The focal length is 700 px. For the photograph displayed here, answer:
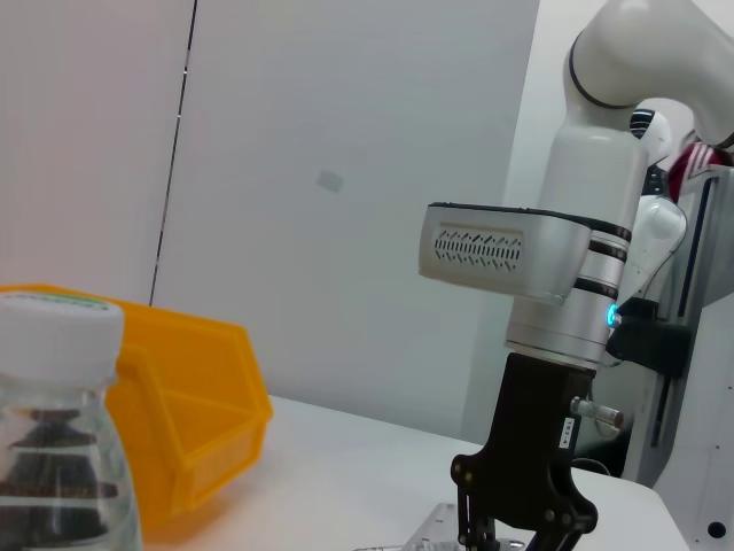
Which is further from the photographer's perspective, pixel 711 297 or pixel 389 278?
pixel 711 297

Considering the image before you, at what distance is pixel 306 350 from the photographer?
32.79 inches

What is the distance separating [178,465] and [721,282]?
5.724 ft

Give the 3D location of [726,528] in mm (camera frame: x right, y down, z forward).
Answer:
(962, 656, 1845)

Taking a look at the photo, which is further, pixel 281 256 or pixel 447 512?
pixel 281 256

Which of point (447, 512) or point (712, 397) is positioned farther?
point (712, 397)

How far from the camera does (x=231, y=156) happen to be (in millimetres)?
840

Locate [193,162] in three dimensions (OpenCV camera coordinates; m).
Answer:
(-0.201, -0.141, 0.847)

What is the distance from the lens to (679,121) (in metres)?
2.205

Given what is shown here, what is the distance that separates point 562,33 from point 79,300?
7.464 feet

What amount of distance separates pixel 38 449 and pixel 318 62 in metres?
0.710

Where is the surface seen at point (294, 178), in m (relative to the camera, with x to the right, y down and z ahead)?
(-0.078, -0.119, 0.831)

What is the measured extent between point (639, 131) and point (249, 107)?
144.8 cm

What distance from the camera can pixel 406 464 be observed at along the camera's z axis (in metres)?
0.652

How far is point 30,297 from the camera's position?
0.177 meters

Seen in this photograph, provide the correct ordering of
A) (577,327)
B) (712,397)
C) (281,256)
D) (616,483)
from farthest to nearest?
(712,397), (281,256), (616,483), (577,327)

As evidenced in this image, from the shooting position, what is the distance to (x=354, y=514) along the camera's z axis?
52.3 cm

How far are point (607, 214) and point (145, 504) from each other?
0.328 metres

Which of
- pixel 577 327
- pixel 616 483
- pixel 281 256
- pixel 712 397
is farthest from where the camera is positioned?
pixel 712 397

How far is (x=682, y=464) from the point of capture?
1855 millimetres

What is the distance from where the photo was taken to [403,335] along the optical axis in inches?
32.11

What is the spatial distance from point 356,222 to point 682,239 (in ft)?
4.690

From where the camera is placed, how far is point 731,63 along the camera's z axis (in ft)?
1.405
